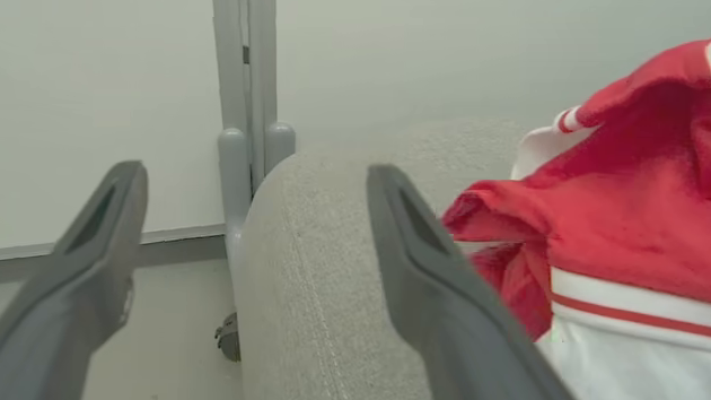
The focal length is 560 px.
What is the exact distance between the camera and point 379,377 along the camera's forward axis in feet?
0.967

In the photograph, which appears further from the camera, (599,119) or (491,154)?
(491,154)

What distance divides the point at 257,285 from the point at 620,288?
0.868 feet

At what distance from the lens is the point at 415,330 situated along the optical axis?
8.9 centimetres

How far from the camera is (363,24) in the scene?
0.737 metres

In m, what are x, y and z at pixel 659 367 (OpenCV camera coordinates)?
(0.103, 0.058, 0.213)

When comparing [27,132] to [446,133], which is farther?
[27,132]

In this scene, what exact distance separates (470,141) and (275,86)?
35.4 centimetres

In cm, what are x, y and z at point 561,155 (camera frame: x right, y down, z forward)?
(10.4, -2.4, 30.8)

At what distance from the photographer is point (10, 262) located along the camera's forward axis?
844 mm

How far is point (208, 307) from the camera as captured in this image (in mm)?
814

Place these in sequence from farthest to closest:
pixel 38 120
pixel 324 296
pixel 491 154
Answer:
pixel 38 120 > pixel 491 154 > pixel 324 296

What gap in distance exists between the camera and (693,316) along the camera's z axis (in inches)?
8.37

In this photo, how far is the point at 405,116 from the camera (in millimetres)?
830

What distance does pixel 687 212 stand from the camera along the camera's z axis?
239 mm

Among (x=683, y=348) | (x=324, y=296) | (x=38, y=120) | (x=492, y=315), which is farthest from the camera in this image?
(x=38, y=120)

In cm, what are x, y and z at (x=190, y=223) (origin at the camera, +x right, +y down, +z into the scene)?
(-25.4, 3.6, 82.8)

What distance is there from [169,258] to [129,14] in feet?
1.384

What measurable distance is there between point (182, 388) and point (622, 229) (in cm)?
61.0

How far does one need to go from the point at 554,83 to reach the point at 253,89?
1.464 ft

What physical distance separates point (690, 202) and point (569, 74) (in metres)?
0.674

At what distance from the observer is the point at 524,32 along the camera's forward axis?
81.2 cm

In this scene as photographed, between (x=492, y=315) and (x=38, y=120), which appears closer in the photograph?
(x=492, y=315)
